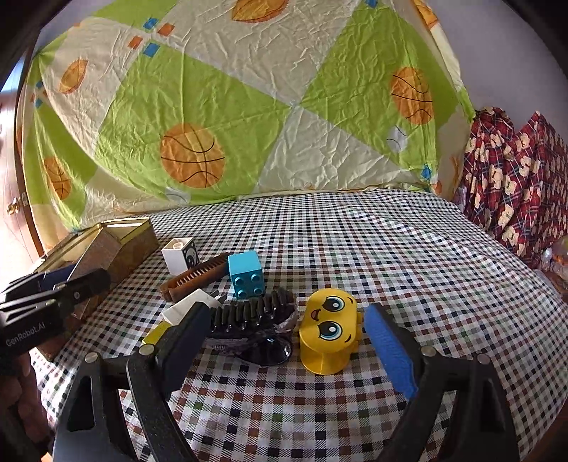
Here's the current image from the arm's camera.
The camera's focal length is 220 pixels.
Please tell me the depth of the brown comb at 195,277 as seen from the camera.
22.6 centimetres
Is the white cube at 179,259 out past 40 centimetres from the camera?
no
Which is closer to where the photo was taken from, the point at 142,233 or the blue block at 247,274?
the blue block at 247,274
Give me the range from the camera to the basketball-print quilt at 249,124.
41.0 centimetres
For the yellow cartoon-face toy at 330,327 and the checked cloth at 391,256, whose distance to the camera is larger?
the checked cloth
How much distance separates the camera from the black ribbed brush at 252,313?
13.9 centimetres
